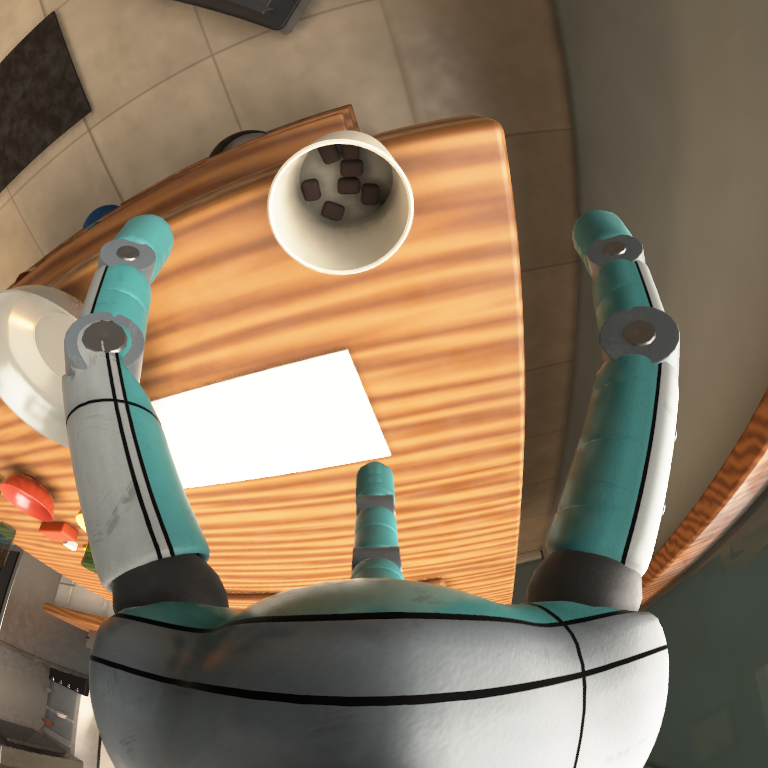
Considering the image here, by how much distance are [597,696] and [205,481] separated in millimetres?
596

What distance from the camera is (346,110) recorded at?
648mm

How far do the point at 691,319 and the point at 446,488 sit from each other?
699mm

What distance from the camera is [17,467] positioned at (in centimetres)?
53.4

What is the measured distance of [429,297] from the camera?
0.351 m

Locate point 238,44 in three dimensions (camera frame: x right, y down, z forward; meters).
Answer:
(-0.412, -0.962, 0.763)

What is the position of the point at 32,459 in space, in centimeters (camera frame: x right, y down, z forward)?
(-65.3, 14.0, 51.3)

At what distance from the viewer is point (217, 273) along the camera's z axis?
32.1 centimetres

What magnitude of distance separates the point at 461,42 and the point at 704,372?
1.076 m

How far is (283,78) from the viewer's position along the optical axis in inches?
33.68

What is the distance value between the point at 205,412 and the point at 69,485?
0.442m

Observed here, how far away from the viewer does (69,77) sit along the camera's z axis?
68.4 centimetres

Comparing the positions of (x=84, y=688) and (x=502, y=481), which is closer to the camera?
(x=502, y=481)

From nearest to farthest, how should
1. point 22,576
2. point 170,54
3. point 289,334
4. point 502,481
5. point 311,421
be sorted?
1. point 289,334
2. point 311,421
3. point 502,481
4. point 170,54
5. point 22,576

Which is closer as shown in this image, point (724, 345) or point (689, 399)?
point (724, 345)

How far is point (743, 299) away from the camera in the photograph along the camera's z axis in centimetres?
50.8

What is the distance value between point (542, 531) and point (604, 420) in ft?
10.791

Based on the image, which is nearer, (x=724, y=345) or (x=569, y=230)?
(x=724, y=345)

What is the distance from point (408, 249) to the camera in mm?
318

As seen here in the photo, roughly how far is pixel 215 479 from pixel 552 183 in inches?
49.98

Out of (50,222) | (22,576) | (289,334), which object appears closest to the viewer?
(289,334)

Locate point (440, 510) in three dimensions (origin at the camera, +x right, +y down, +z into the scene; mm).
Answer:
(93, 209, 620)

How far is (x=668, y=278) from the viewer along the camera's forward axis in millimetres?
758
